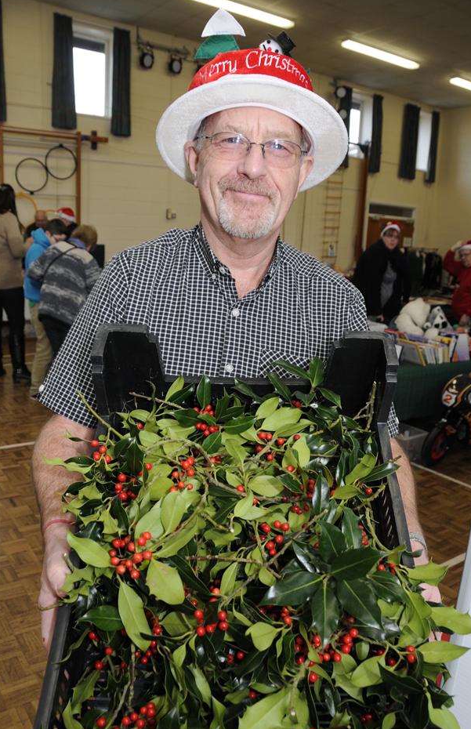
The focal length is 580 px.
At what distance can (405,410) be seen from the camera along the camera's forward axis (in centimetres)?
421

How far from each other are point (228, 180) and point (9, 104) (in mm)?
7651

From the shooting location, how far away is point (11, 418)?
182 inches

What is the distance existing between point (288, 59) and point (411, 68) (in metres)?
10.4

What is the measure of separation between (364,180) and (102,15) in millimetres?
6125

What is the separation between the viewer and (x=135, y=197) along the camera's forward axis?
9161 mm

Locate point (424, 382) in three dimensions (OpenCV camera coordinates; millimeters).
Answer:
(1375, 128, 4233)

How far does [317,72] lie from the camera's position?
10.7 m

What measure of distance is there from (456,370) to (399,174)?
958cm

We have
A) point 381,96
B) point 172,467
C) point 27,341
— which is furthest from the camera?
point 381,96

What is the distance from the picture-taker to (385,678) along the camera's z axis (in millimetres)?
613

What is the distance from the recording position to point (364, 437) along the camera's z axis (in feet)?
3.04

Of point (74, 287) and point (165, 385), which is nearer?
point (165, 385)

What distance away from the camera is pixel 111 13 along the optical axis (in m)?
8.07

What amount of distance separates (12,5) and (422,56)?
628 cm

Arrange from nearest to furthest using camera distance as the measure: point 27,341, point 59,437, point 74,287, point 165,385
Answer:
point 165,385 < point 59,437 < point 74,287 < point 27,341

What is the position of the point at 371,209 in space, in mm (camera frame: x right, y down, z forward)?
(2954, -3353, 12579)

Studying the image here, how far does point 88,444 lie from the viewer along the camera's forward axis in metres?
1.27

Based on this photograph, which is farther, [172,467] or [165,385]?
[165,385]

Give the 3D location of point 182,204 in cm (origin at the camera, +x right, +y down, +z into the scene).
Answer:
(-88, -270, 976)

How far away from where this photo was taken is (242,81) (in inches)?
46.9

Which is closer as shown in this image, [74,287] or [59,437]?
[59,437]

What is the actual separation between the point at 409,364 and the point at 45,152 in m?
6.12
